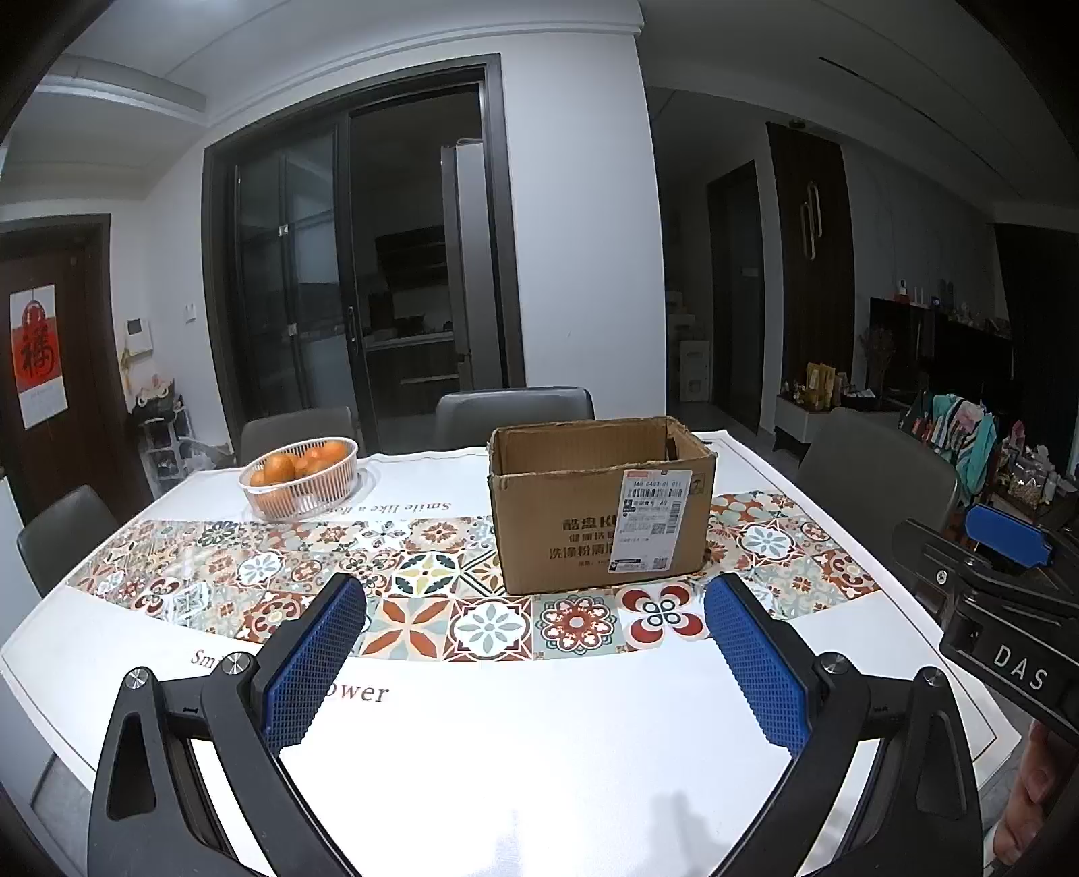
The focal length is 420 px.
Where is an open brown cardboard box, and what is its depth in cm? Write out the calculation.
Pixel: (600, 502)
Endpoints: (491, 513), (712, 493)
Apparent size = sqrt((712 - 491)**2 + (513 - 493)**2) = 222 px
Actual size ~ 23.0 cm
Depth = focal length * actual size / apparent size = 420 * 23.0 / 222 = 43.5 cm
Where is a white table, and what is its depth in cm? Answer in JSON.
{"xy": [541, 728], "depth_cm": 28.8}
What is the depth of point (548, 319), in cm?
156.8
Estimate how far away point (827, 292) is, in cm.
212.1
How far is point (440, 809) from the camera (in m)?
0.216
